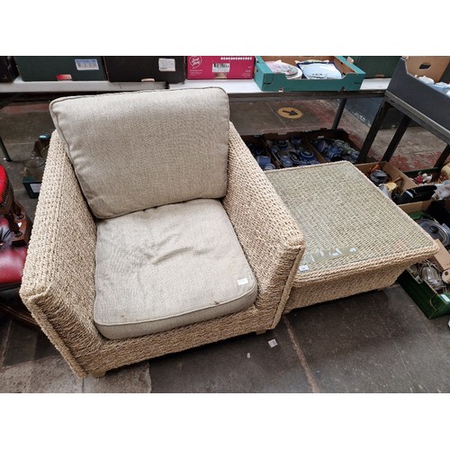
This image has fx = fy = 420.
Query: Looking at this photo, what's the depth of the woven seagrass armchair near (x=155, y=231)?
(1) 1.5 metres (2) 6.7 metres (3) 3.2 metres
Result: 1
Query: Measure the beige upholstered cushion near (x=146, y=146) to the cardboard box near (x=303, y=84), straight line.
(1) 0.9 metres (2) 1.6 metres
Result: 1
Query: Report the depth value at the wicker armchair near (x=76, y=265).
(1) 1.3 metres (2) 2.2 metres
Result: 1
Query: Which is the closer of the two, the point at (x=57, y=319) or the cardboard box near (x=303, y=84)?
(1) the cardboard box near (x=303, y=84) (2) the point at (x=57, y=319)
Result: 2
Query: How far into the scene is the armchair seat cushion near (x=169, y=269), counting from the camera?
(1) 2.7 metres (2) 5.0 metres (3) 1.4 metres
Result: 3
